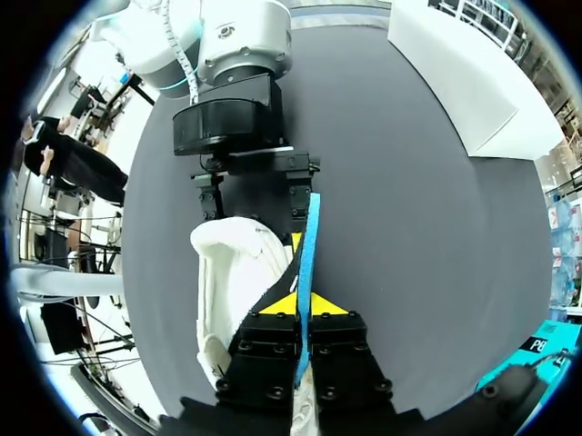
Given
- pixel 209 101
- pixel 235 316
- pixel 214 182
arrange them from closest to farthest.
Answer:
pixel 209 101 → pixel 235 316 → pixel 214 182

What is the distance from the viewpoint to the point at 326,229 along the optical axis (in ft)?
0.716

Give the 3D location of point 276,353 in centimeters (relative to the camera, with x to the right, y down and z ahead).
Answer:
(-1.2, 5.5, 6.6)

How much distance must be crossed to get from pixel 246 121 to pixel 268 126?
3.1cm

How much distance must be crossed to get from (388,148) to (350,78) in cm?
16.0

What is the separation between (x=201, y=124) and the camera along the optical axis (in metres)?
0.087

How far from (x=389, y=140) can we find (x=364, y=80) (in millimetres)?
139

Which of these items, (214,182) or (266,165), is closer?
(266,165)

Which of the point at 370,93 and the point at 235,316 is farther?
the point at 370,93

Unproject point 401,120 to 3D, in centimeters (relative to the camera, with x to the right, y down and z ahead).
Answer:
(14.5, -15.5, 23.0)

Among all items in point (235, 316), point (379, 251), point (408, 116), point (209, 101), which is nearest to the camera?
point (209, 101)

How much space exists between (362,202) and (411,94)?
230 millimetres

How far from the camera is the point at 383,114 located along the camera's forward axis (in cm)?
23.5

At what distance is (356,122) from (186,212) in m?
0.282

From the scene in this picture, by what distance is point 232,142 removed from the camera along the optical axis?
10.7cm

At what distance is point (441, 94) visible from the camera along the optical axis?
210mm

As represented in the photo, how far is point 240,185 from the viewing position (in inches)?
9.60

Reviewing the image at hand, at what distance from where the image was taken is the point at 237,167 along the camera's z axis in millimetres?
160

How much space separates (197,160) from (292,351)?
304 millimetres

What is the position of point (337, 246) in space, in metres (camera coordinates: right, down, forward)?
(0.037, 0.026, 0.213)

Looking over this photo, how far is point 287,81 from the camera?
273 mm

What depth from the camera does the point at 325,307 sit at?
3.80 inches
